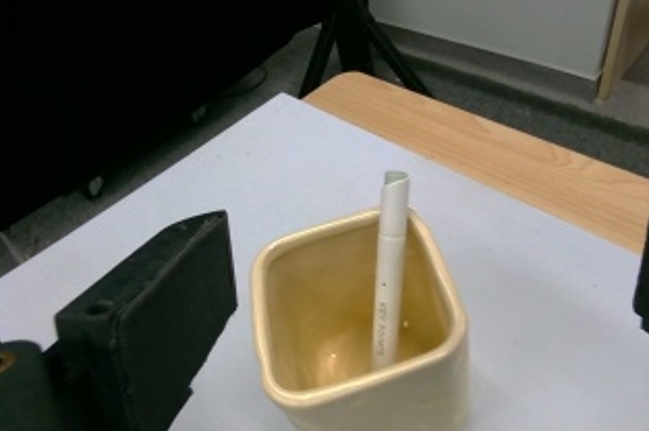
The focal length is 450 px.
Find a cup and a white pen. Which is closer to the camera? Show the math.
Cup: pixel (353, 405), depth ≈ 16.3 cm
White pen: pixel (394, 191), depth ≈ 19.7 cm
Comparison: 16.3 < 19.7
Closer to the camera: cup
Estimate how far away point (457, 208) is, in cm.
35.5
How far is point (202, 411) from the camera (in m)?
0.270
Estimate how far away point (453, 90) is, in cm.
155.3
